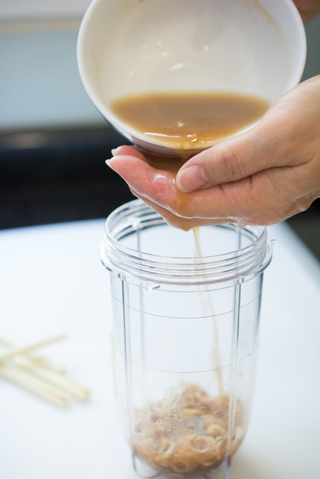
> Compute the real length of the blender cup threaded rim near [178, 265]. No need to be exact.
95 millimetres
